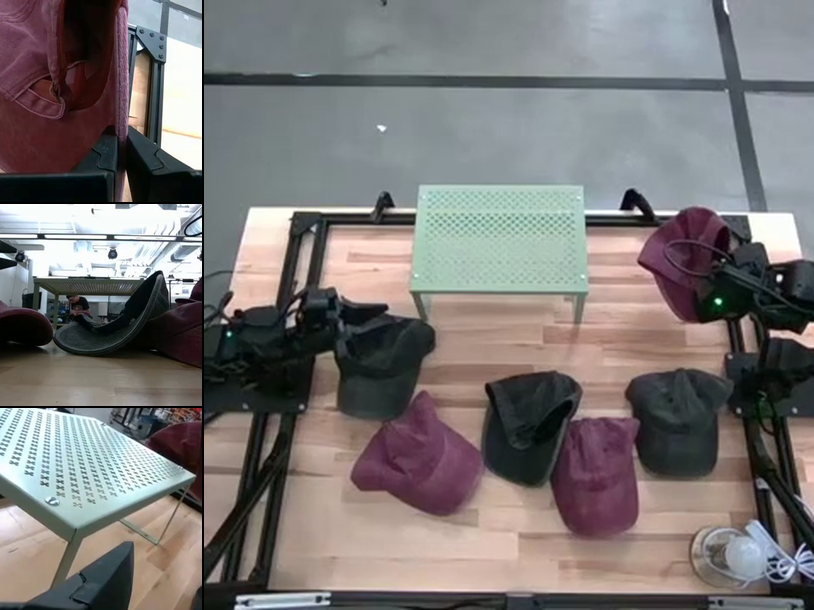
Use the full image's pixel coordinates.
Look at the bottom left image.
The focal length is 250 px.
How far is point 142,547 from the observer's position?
46.2cm

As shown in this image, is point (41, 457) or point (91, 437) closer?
point (41, 457)

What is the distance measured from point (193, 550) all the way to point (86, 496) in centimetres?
38.5

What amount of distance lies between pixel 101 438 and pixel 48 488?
0.745ft

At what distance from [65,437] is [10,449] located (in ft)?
0.336

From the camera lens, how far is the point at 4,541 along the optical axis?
0.371 metres

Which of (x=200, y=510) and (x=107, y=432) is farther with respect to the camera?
(x=200, y=510)

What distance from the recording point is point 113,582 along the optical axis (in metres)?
0.075

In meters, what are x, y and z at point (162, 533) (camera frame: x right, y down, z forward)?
(0.128, 0.052, 0.509)

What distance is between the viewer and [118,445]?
1.308 ft

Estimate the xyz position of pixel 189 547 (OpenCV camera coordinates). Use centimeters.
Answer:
(18.9, 8.4, 51.6)

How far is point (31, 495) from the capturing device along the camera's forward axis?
0.573 ft

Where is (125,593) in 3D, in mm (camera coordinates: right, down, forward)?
(9, 30, 90)

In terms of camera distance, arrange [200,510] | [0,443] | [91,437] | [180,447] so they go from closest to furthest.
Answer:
[0,443], [91,437], [180,447], [200,510]

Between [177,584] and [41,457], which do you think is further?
[177,584]

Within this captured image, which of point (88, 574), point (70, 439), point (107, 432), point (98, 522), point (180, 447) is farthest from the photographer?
point (180, 447)

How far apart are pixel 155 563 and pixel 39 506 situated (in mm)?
307

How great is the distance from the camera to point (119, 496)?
0.231m

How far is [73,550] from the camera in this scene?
17.7 cm

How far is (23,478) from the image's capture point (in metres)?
0.191

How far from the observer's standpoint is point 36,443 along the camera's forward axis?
272mm

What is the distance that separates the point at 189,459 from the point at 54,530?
53.3cm

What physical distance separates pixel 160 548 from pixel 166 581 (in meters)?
0.094
